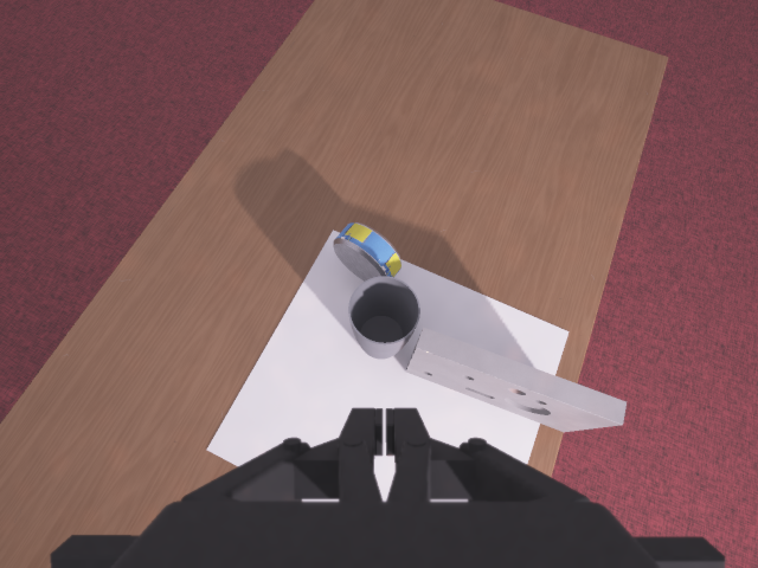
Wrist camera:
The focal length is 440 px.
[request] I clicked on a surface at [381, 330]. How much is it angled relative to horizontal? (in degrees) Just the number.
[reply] 0
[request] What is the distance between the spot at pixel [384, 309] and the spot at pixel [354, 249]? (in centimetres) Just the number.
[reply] 8.7
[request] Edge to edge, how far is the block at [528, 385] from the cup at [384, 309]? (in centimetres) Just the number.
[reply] 0.7
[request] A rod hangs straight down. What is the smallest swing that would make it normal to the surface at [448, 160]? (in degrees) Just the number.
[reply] 0
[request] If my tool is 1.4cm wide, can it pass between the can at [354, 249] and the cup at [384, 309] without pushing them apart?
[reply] Yes.
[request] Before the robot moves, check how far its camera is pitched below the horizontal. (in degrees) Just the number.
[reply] 69
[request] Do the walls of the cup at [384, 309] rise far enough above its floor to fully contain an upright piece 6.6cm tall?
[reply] Yes.
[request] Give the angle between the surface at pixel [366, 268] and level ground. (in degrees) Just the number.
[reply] 90
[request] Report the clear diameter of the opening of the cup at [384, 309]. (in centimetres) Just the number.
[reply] 6.9
